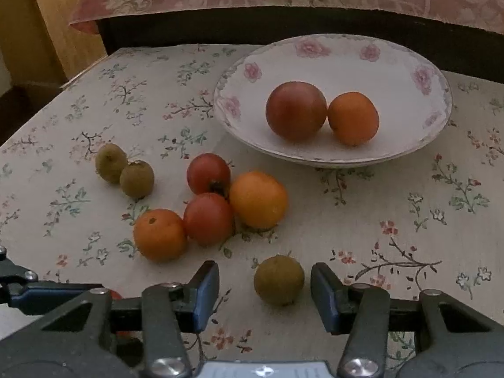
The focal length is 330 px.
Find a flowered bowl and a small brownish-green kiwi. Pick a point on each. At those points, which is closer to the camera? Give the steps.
Flowered bowl: at (411, 96), depth ~ 23.9 cm
Small brownish-green kiwi: at (278, 280), depth ~ 15.0 cm
Comparison: 15.0 < 23.9
Answer: small brownish-green kiwi
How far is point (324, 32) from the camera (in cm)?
31.5
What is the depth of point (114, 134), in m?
0.286
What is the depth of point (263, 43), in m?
0.355
